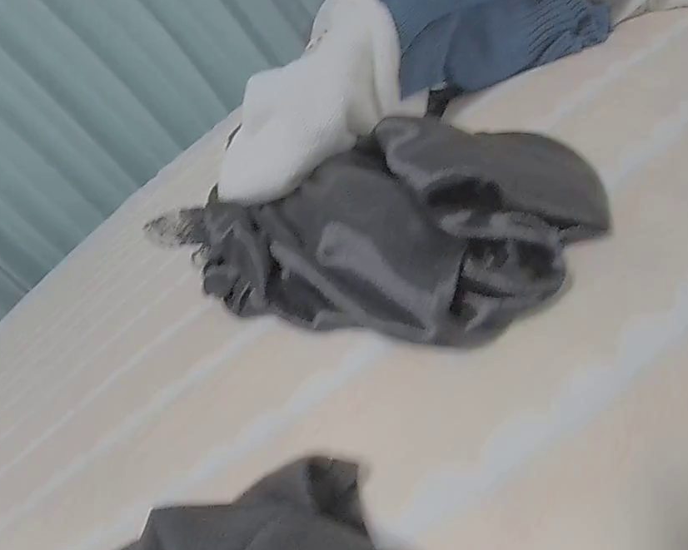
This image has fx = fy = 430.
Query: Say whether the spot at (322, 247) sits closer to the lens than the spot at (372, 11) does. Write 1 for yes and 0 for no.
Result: 1
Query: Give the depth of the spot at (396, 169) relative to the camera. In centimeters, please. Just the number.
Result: 20.7
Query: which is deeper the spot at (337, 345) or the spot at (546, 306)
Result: spot at (337, 345)
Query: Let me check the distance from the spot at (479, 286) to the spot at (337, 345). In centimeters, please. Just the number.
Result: 7.3
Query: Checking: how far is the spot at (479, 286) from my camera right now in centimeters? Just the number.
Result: 16.8
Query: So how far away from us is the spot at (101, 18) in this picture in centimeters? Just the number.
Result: 116.8
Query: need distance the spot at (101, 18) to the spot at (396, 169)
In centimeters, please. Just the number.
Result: 144.3
